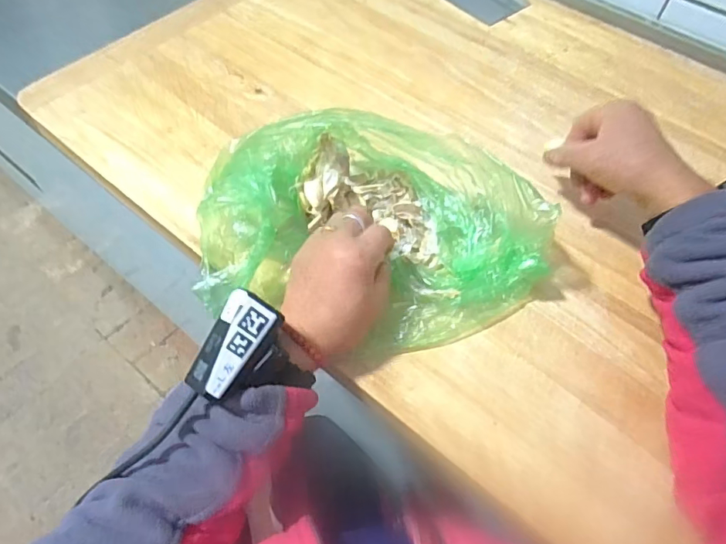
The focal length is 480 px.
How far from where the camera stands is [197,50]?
1.992 feet

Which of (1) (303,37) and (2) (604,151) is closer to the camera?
(2) (604,151)

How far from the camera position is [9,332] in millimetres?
1273

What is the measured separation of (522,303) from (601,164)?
12.7 centimetres

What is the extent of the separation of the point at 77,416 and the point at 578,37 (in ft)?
4.427

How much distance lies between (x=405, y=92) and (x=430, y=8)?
18.4 centimetres

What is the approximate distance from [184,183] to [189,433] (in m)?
0.274

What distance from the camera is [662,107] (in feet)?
1.907

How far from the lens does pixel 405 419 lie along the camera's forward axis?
354mm

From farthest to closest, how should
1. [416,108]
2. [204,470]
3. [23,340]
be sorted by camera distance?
[23,340] → [416,108] → [204,470]

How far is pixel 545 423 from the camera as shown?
0.354 meters

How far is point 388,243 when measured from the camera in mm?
381

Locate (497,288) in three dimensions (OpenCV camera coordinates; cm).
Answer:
(11.2, 1.5, 40.1)

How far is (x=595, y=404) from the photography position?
1.194ft

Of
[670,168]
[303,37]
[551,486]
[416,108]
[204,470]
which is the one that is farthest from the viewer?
[303,37]

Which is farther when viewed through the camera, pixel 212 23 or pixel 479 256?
pixel 212 23

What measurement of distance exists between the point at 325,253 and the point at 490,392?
0.543 ft

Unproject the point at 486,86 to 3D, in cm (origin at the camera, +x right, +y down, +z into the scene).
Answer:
(14.5, -21.7, 58.6)

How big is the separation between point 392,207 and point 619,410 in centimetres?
25.3

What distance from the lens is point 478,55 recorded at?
62.2 centimetres

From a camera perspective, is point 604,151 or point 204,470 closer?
point 204,470

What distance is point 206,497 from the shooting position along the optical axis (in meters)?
0.283

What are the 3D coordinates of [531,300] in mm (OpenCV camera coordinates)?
(146, 26, 416)
